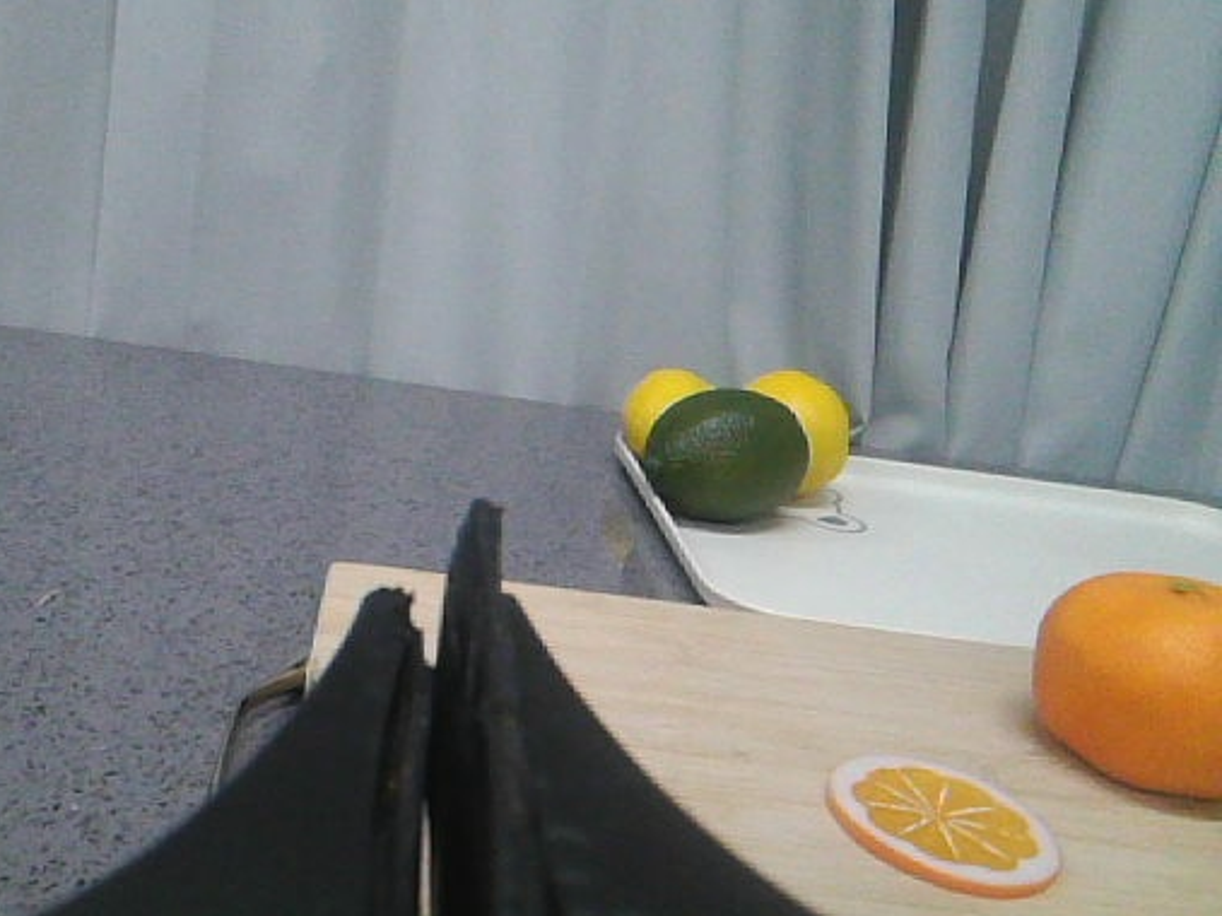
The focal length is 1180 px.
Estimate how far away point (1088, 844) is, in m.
0.315
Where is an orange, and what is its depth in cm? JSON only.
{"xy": [1129, 647], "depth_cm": 34.1}
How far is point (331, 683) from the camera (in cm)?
9.7
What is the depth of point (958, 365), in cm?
80.3
